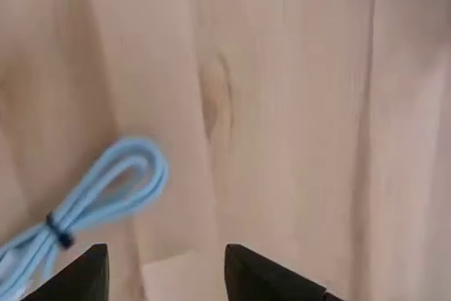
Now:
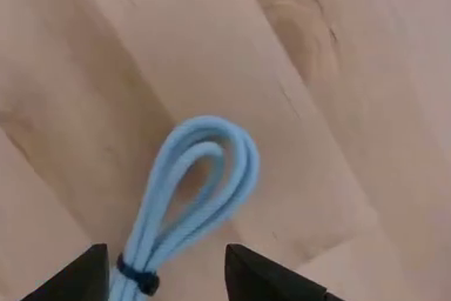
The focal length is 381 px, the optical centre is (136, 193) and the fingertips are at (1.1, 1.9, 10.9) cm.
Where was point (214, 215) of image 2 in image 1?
[125, 208]
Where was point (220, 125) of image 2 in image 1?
[152, 149]
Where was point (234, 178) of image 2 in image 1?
[147, 187]
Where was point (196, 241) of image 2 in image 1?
[103, 220]
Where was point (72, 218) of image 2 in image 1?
[15, 175]
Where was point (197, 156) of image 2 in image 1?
[130, 164]
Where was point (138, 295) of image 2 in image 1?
[53, 248]
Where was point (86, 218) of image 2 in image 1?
[27, 180]
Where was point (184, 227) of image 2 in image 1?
[103, 210]
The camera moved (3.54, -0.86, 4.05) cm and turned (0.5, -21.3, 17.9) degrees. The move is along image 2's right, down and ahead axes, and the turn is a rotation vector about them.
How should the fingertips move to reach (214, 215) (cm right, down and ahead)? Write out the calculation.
Same point in image 1: (125, 208)
Lens distortion: small
Corrected for the turn = (125, 208) rotated by (-0.5, 21.3, -17.9) degrees = (276, 192)
Disparity in x = 276 - 214 = 62 px
Pixels from centre = 276 - 136 = 140 px
Depth = (focal length * move right - pixels from centre * move ahead) / disparity = (381 * 3.54 - 140 * 4.05) / 62 = (1348.74 - 567) / 62 = 781.74 / 62 = 12.6 cm
Right of the camera = (x - centre x) * depth / focal length = (214 - 136) * 12.6 / 381 = 2.6 cm
Down from the camera = (y - centre y) * depth / focal length = (215 - 193) * 12.6 / 381 = 0.7 cm
From the fingertips = (right, down, depth) - fingertips = (2.6, 0.7, 12.6) - (1.1, 1.9, 10.9) = (1.5, -1.2, 1.7) cm
If I closed now, would that point be between the fingertips? no
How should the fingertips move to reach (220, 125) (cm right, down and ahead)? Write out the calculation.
Same point in image 1: (152, 149)
Lens distortion: small
Corrected for the turn = (152, 149) rotated by (-0.5, 21.3, -17.9) degrees = (285, 122)
Disparity in x = 285 - 220 = 65 px
Pixels from centre = 285 - 136 = 149 px
Depth = (focal length * move right - pixels from centre * move ahead) / disparity = (381 * 3.54 - 149 * 4.05) / 65 = (1348.74 - 603.45) / 65 = 745.29 / 65 = 11.5 cm
Right of the camera = (x - centre x) * depth / focal length = (220 - 136) * 11.5 / 381 = 2.5 cm
Down from the camera = (y - centre y) * depth / focal length = (125 - 193) * 11.5 / 381 = -2.1 cm
From the fingertips = (right, down, depth) - fingertips = (2.5, -2.1, 11.5) - (1.1, 1.9, 10.9) = (1.4, -4.0, 0.6) cm
If I closed now, would that point be between the fingertips? no
